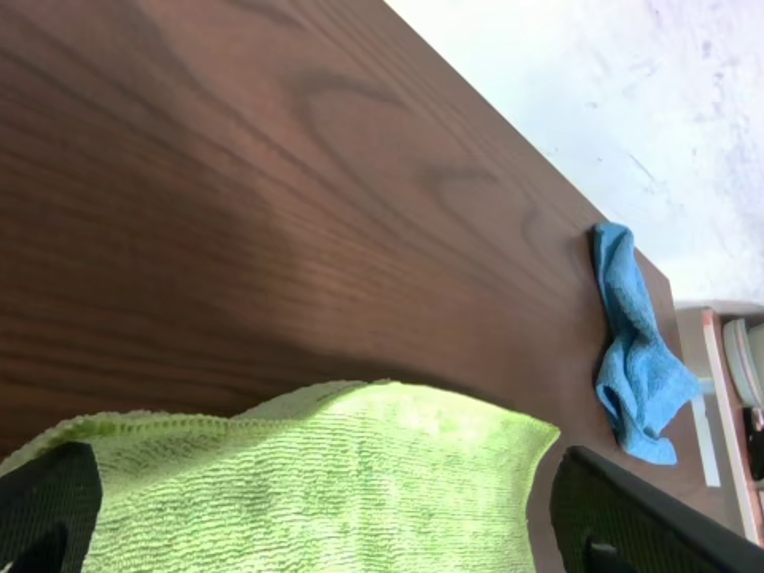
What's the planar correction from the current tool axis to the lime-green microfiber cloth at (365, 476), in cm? 1.9 right; 9.2 down
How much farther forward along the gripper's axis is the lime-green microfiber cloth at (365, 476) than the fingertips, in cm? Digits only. 8.6
